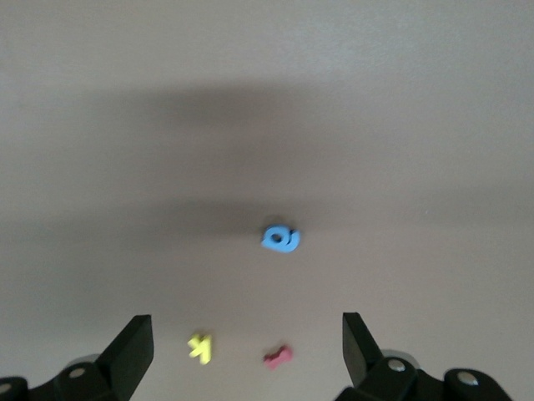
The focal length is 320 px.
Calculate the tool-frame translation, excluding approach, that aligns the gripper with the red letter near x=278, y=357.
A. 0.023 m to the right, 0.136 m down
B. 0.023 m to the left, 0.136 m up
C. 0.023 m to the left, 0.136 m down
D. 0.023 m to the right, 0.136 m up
A. 0.023 m to the right, 0.136 m down
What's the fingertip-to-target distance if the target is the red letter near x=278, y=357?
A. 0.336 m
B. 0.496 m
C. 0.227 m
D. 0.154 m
C. 0.227 m
